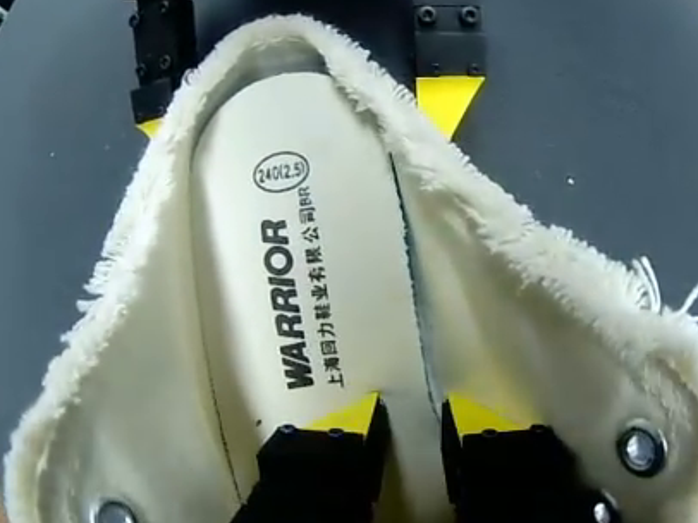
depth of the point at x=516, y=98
120mm.
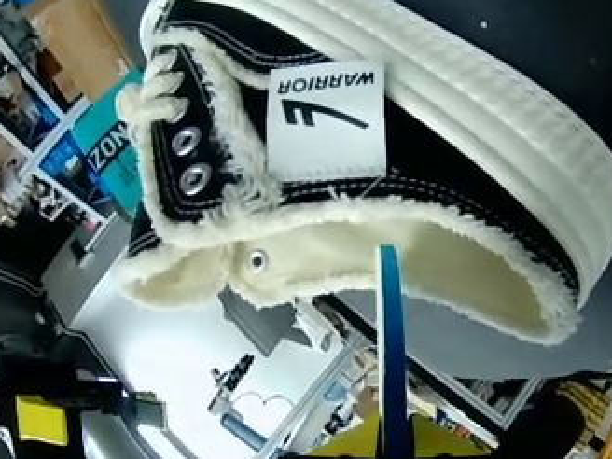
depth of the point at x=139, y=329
2973mm.
